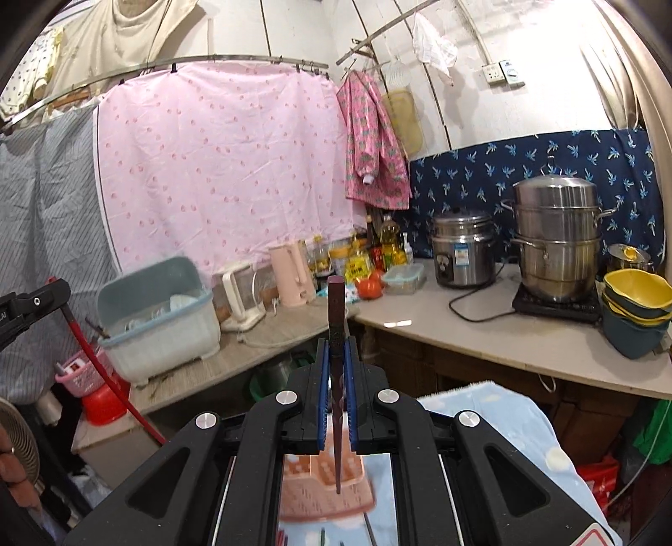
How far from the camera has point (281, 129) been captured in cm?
101.7

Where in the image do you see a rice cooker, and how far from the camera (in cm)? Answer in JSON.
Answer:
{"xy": [462, 248], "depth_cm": 79.7}

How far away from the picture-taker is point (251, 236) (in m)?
1.00

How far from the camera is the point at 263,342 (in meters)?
0.76

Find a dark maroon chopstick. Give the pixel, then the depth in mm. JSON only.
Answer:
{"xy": [336, 311], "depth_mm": 114}

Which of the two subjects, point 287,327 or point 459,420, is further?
point 287,327

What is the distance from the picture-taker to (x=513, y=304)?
599 millimetres

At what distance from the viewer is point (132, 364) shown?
1.774ft

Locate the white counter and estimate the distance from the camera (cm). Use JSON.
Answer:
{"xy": [504, 336], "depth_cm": 54.3}

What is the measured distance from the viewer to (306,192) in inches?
45.21

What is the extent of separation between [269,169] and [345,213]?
447 millimetres

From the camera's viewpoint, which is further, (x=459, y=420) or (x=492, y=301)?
(x=492, y=301)

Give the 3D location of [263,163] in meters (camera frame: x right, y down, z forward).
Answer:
(-0.312, -0.505, 0.990)

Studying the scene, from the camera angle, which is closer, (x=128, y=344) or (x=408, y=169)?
(x=128, y=344)

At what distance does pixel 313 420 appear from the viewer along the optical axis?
2.70 inches

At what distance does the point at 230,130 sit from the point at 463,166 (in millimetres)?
977

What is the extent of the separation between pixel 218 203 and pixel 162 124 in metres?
0.41

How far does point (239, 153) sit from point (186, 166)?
0.755 feet

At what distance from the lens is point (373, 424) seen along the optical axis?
0.218 feet

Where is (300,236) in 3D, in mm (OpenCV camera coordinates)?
(-170, -207, 1153)
